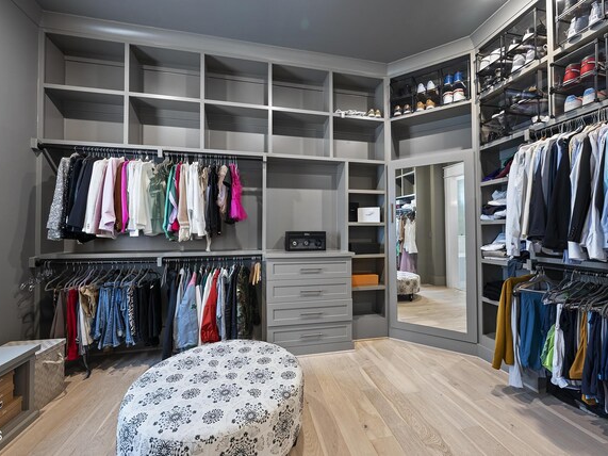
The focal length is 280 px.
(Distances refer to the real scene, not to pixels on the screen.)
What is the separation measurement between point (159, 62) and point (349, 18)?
5.91 ft

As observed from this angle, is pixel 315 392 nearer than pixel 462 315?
Yes

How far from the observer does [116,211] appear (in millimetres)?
2182

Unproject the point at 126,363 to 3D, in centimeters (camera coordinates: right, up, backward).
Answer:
(-150, -115, -235)

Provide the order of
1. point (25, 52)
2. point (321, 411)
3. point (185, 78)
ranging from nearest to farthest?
point (321, 411), point (25, 52), point (185, 78)

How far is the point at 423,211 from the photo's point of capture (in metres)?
2.67

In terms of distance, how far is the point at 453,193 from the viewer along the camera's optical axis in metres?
2.58

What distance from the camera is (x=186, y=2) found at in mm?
2104

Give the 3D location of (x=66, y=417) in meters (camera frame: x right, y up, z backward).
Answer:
(-1.42, -1.14, -1.67)

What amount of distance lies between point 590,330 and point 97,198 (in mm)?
3286

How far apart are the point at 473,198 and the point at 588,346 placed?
1345mm

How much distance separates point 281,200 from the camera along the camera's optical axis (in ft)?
9.68

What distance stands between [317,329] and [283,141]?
196 cm

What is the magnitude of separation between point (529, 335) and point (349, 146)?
7.69 feet

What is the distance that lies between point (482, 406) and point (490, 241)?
135cm

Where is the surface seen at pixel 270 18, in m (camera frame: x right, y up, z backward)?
(-0.27, 1.71, -2.26)

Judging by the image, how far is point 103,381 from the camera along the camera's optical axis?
2.07 m

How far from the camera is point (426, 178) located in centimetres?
269

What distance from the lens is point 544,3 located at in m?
1.95

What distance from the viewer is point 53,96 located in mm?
2356

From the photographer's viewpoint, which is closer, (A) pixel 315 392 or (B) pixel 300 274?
(A) pixel 315 392

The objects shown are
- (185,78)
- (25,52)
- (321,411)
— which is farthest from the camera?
(185,78)
